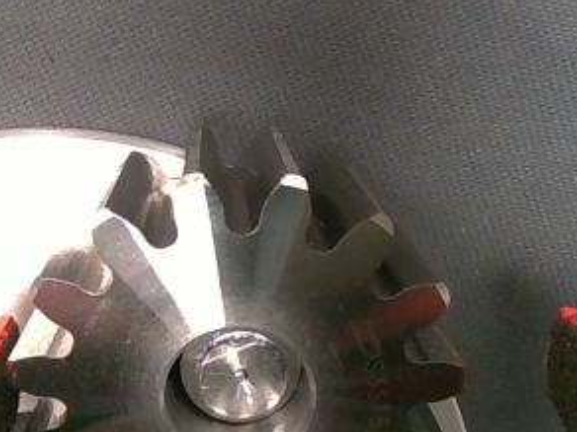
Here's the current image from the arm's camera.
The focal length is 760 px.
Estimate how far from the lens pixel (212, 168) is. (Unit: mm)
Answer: I'd estimate 97 mm.
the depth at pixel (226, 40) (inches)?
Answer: The depth is 4.3 in.
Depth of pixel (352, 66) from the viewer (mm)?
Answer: 112 mm from the camera.
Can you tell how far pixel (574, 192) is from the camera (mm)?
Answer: 123 mm, roughly.
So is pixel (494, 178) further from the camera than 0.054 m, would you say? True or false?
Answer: True
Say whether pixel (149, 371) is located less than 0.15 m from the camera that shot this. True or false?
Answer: True
